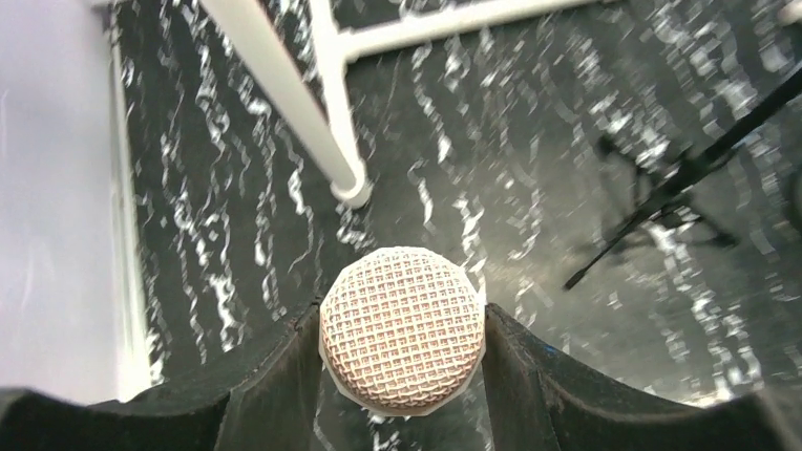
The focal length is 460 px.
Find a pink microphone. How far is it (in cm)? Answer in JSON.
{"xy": [403, 327], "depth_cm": 12.3}
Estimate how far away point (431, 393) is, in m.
0.120
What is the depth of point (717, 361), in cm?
43.3
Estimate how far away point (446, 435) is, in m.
0.452
